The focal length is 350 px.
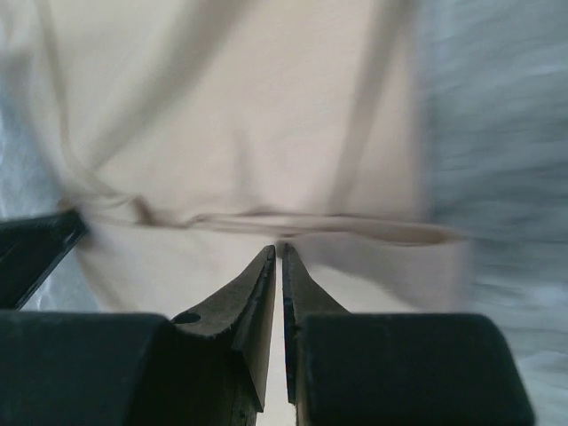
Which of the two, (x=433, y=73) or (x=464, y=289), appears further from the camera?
(x=464, y=289)

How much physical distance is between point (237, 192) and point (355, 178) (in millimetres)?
55

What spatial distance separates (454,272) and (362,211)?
0.141 ft

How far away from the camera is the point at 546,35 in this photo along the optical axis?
9.9 cm

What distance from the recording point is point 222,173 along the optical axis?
0.16 meters

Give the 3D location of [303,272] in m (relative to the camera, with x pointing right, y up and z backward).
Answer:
(0.004, -0.020, -0.112)

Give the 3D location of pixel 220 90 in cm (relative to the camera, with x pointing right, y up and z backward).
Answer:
(-2.9, 4.9, -14.3)

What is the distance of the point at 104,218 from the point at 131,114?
0.07 m

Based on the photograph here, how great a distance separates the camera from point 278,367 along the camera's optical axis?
1.98 inches

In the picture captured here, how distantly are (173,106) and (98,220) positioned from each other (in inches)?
3.86

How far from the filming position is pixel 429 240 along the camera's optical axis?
5.26 inches

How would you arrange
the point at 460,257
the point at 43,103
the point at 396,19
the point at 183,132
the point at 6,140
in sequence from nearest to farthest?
the point at 396,19 < the point at 460,257 < the point at 183,132 < the point at 43,103 < the point at 6,140

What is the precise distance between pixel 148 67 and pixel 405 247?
5.04 inches

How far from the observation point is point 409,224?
133 millimetres

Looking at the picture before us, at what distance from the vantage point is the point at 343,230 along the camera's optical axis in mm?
144

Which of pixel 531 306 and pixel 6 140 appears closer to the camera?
pixel 531 306

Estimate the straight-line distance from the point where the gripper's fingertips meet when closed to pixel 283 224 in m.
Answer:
0.01

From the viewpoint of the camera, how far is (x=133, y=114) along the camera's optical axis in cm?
16.1

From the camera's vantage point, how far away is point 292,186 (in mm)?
146

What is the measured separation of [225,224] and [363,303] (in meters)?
0.07

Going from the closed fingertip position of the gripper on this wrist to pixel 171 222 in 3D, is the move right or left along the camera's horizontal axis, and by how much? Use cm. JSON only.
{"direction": "left", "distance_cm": 5.8}

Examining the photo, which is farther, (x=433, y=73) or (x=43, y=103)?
(x=43, y=103)

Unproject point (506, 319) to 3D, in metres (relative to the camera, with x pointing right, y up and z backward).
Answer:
(0.088, -0.044, -0.141)

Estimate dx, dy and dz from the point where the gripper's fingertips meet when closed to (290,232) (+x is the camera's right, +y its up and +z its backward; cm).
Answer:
(0.5, 0.9, -0.5)

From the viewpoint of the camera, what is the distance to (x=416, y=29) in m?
0.11

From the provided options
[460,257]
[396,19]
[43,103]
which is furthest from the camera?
[43,103]

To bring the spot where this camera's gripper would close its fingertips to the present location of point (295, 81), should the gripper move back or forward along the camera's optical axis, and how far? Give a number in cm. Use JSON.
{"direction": "back", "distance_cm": 2.1}
